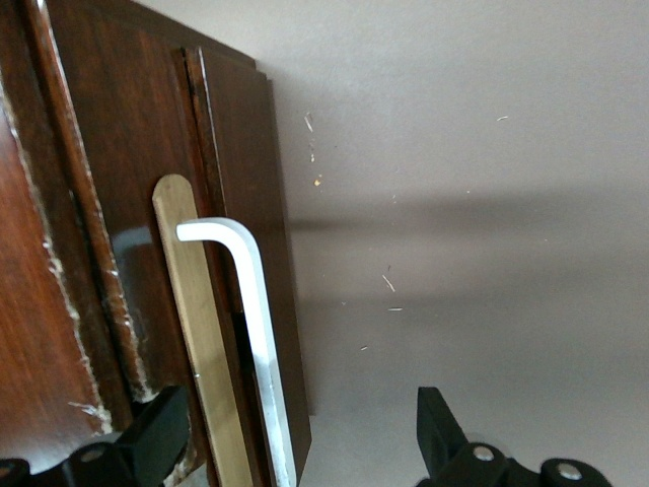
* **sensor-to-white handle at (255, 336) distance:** 176 millimetres
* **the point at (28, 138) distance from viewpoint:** 112 millimetres
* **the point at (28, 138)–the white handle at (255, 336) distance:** 109 millimetres
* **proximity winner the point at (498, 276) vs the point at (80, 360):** the point at (80, 360)
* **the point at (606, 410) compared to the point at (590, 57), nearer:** the point at (590, 57)
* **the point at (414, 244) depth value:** 311 millimetres
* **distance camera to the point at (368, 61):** 279 millimetres
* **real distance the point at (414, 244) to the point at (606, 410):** 214 millimetres
